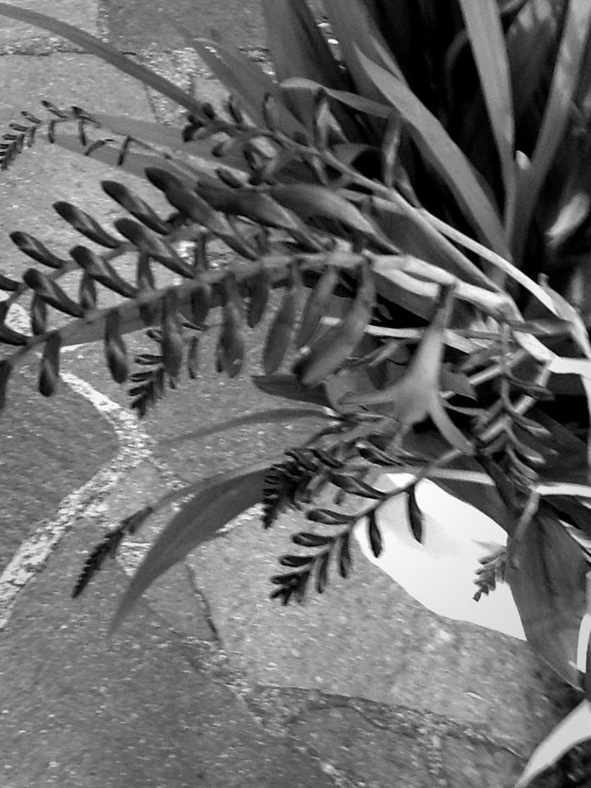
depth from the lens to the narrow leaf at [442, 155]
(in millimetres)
Depth: 521 mm.

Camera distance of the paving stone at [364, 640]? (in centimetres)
Its depth is about 68.1 cm.

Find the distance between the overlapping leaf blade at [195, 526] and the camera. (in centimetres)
Estimated at 56.0 cm.

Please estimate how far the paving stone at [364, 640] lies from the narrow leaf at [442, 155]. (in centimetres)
~29.6 cm

